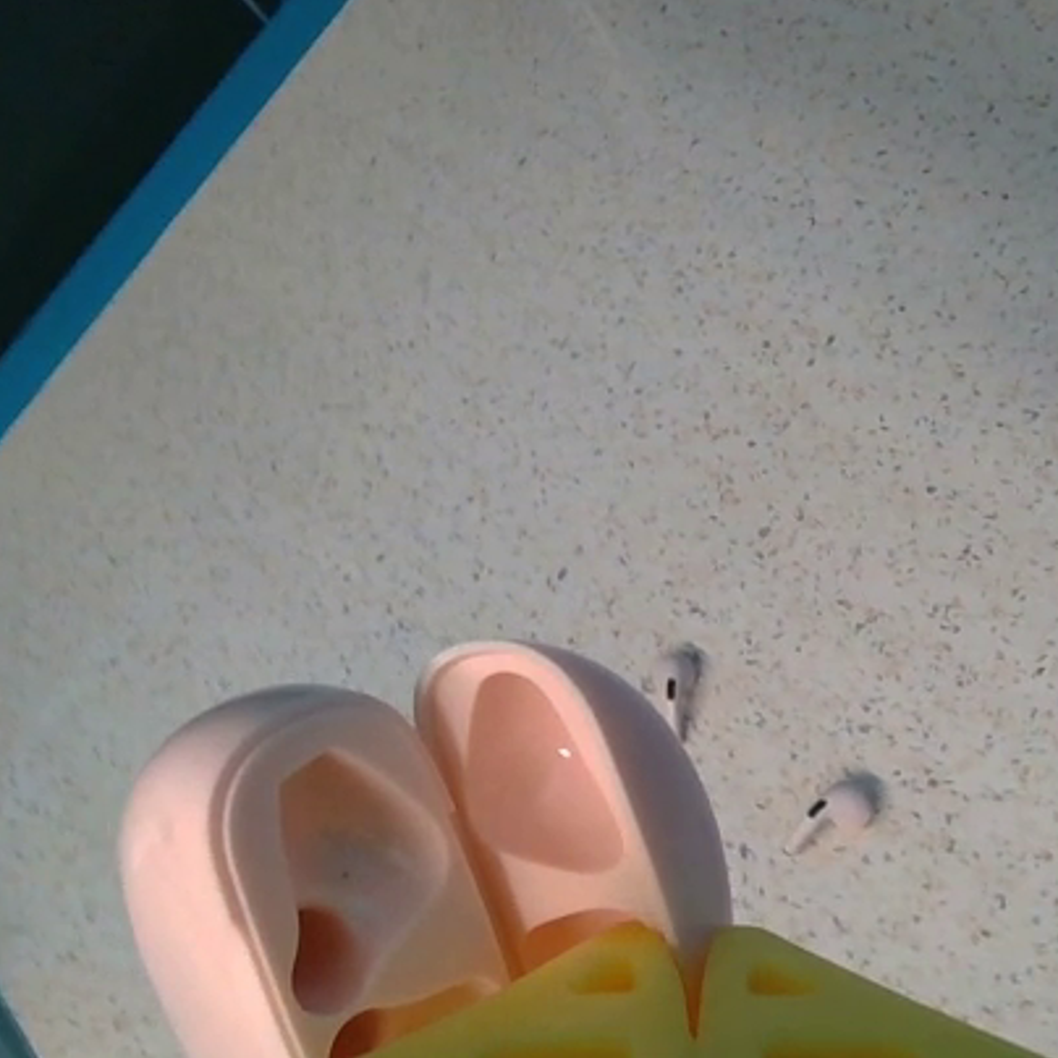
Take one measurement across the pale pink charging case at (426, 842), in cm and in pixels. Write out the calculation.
Real span ≈ 5.1 cm
Edge pixels: (144, 963), (674, 737)
Apparent span = √((674 − 144)² + (963 − 737)²) = 576 px
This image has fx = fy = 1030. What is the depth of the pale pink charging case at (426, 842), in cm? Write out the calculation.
Depth = focal length × real span ÷ apparent span = 1030 × 5.1 ÷ 576 = 9.1 cm
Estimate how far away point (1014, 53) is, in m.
0.42
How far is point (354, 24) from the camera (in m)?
0.62
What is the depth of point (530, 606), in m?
0.42
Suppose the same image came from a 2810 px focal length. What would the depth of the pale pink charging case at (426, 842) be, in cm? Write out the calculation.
Depth = focal length × real span ÷ apparent span = 2810 × 5.1 ÷ 576 = 24.9 cm
